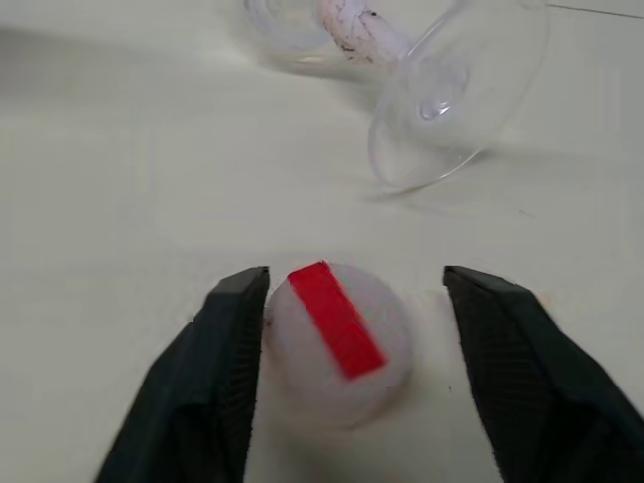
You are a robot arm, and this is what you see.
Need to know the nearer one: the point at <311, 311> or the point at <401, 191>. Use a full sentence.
The nearer to the camera, of the point at <311, 311> and the point at <401, 191>, is the point at <311, 311>.
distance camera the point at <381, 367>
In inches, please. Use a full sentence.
From the lens, the point at <381, 367> is about 3.4 inches away.
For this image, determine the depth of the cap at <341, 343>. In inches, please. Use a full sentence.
In this image, the depth of the cap at <341, 343> is roughly 3.5 inches.
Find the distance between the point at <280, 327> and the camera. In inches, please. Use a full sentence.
Looking through the camera, the point at <280, 327> is about 3.8 inches away.
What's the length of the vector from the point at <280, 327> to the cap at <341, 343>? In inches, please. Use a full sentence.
The estimated distance from the cap at <341, 343> to the point at <280, 327> is 0.7 inches.
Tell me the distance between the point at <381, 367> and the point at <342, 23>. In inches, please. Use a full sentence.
The distance from the point at <381, 367> to the point at <342, 23> is 6.0 inches.
